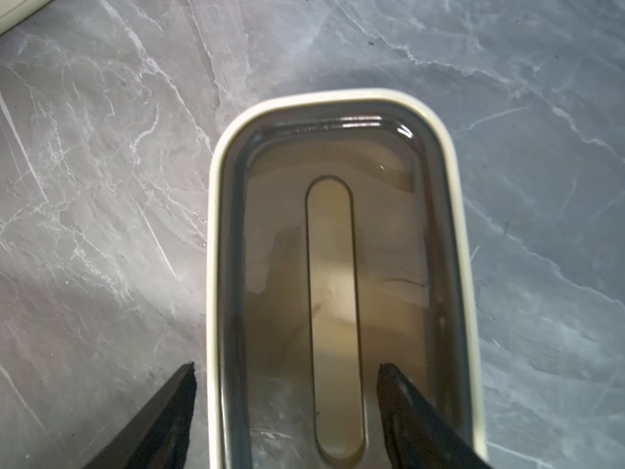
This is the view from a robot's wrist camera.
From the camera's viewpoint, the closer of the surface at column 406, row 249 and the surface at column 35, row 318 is the surface at column 406, row 249.
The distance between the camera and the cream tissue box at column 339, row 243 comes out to 13.3 cm.
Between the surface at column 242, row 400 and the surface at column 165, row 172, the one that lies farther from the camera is the surface at column 165, row 172.
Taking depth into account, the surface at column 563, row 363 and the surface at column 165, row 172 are 30.5 cm apart.
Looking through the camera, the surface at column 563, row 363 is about 18.8 cm away.
